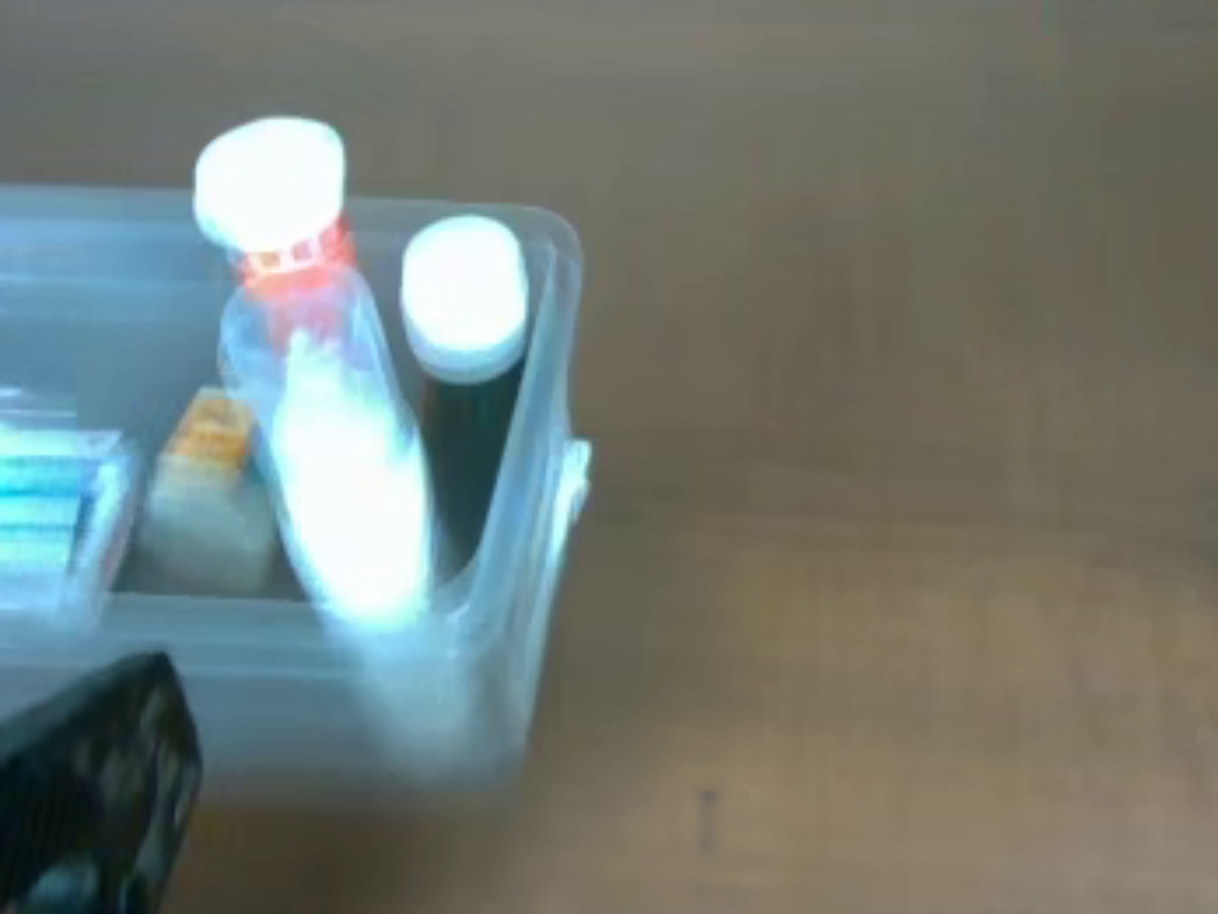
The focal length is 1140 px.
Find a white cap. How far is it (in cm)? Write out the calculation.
Position in the image: (463, 288)
Opposite edges: (465, 218), (465, 379)
Apparent size = 379 − 218 = 161 px
Physical size ≈ 4.1 cm
Distance from the camera = focal length × physical size ÷ apparent size = 1140 × 4.1 ÷ 161 = 29.0 cm
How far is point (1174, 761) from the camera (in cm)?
31.0
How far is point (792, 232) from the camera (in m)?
0.464
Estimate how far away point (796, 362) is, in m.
0.413
